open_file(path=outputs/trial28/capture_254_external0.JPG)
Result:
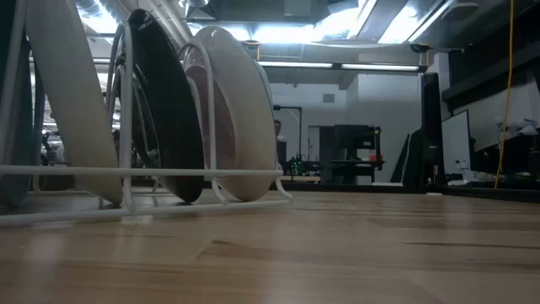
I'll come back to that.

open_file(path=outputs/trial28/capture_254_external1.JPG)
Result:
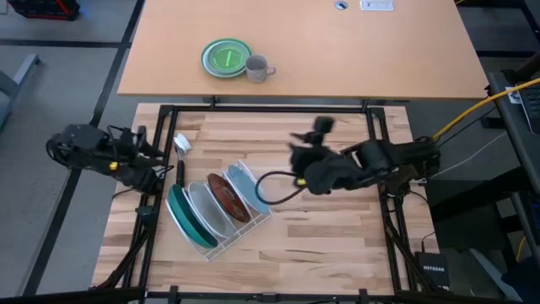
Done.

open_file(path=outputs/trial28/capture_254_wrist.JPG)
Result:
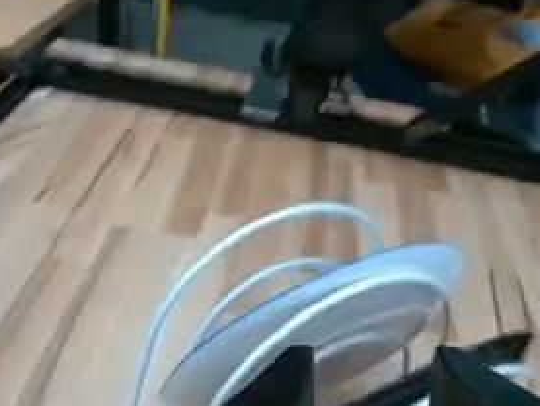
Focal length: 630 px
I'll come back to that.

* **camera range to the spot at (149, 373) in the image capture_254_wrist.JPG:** 491 mm
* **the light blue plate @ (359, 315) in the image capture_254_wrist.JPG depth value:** 340 mm
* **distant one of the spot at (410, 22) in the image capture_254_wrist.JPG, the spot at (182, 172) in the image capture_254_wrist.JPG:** the spot at (410, 22) in the image capture_254_wrist.JPG
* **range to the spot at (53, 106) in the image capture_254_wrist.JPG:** 837 mm
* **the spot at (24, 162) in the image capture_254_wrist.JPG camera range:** 714 mm
